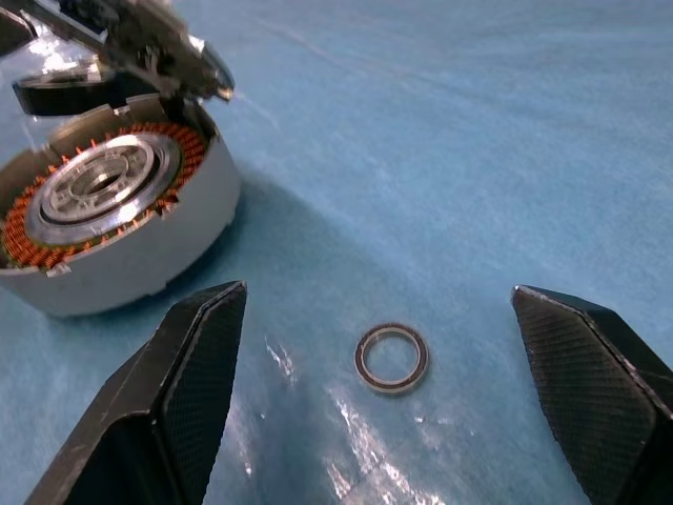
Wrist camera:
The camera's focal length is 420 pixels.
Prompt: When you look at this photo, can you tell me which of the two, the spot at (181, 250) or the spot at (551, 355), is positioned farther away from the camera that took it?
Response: The spot at (181, 250)

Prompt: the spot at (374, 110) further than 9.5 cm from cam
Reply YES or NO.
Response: YES

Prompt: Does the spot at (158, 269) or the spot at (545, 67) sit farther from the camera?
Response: The spot at (545, 67)

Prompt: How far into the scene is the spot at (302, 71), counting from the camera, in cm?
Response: 23.3 cm

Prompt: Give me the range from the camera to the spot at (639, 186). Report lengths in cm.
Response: 13.7 cm

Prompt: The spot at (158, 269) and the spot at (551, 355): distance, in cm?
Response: 11.4 cm

